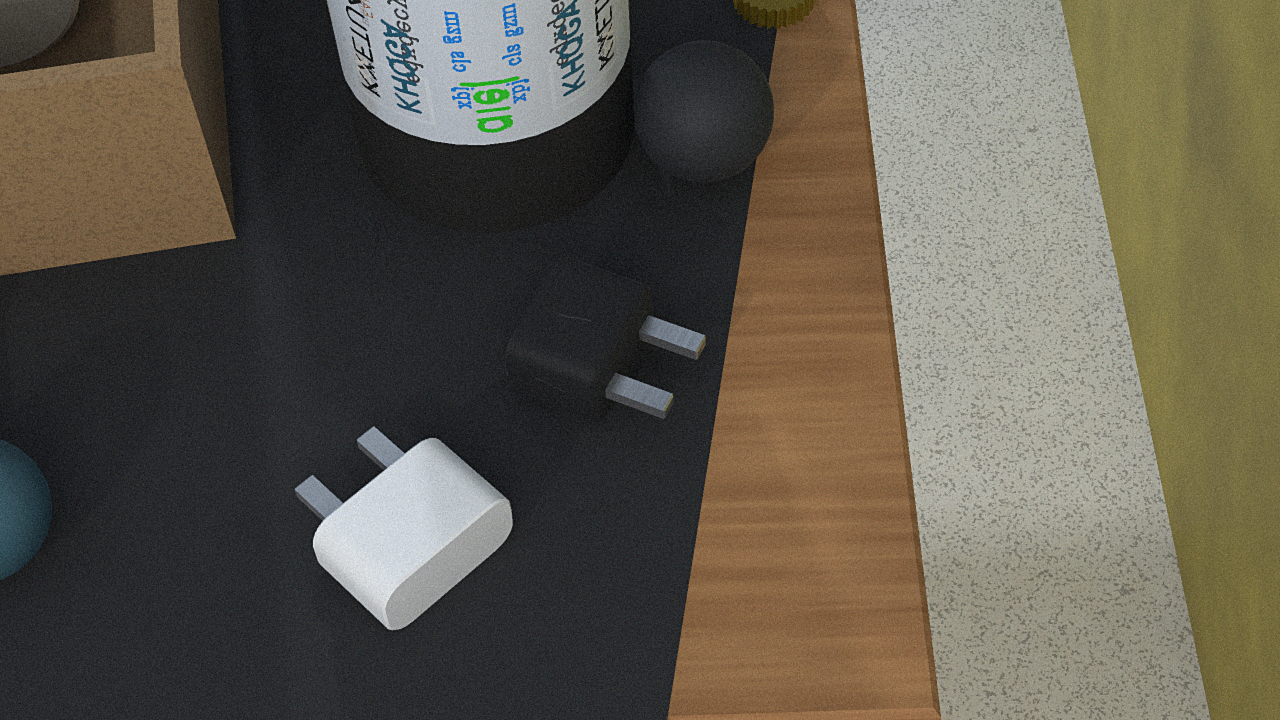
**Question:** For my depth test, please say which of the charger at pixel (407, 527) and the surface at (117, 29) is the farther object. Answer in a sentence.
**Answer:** The surface at (117, 29) lies farther out.

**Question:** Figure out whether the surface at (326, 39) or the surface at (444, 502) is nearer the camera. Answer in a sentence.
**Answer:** The surface at (444, 502) is nearer the lens.

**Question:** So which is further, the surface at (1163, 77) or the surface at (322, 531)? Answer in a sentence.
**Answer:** I'd go with the surface at (1163, 77).

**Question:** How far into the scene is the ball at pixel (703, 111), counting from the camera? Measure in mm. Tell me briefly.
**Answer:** Roughly 565 millimetres from the viewpoint.

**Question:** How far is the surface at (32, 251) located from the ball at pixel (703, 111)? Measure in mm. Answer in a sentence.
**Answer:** It comes to 206 millimetres.

